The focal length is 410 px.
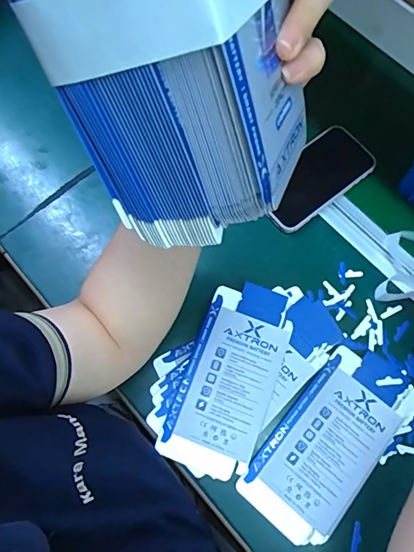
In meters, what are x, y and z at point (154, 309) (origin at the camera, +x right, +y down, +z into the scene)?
(-0.047, 0.030, 0.368)

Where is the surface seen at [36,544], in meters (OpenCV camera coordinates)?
(-0.075, 0.117, 0.182)

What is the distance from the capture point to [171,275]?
362 mm

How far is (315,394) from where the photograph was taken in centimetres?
41.5

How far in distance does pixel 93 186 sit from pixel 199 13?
38.2 centimetres

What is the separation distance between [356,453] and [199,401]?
158 mm

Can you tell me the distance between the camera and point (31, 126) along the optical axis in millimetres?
510

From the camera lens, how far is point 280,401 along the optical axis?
0.410 m

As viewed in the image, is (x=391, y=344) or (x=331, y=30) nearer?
(x=391, y=344)

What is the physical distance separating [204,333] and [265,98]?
28.5 centimetres

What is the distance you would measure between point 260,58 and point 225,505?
0.370 metres

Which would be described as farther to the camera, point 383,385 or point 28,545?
point 383,385

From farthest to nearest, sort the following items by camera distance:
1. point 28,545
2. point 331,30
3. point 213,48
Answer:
point 331,30, point 28,545, point 213,48

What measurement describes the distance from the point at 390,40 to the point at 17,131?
16.58 inches

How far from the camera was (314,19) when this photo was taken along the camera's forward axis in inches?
7.53

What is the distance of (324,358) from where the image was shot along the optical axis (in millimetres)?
427

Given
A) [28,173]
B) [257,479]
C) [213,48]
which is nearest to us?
[213,48]

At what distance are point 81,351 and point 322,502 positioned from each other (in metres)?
0.261

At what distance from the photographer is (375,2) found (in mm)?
309

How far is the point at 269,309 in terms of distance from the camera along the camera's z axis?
436 mm

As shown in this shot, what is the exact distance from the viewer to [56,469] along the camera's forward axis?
25.6 centimetres

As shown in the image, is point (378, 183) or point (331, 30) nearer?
point (331, 30)

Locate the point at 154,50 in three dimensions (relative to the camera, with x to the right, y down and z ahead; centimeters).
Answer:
(-1.8, -7.9, 14.5)
